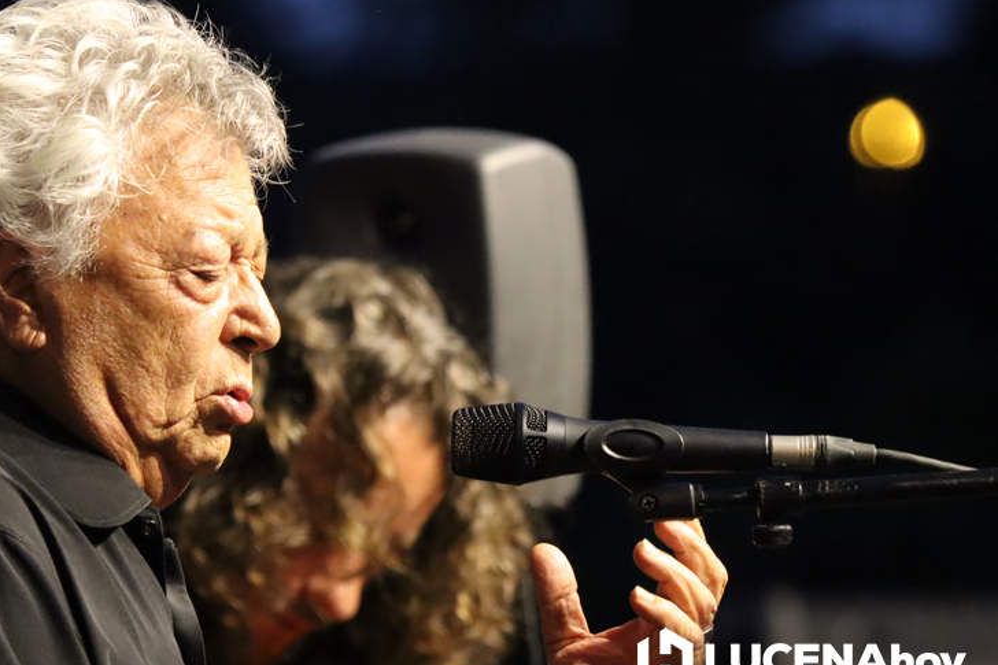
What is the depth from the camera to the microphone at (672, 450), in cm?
656.4
